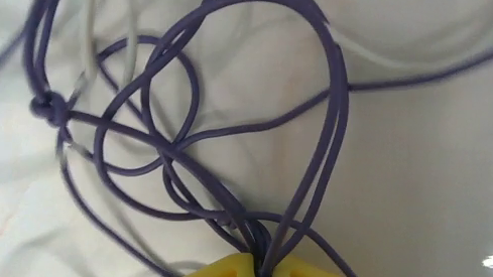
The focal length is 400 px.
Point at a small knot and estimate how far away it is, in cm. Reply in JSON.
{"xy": [50, 108], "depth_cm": 10.3}
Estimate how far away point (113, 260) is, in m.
0.110
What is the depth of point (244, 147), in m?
0.093
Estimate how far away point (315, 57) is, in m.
0.084
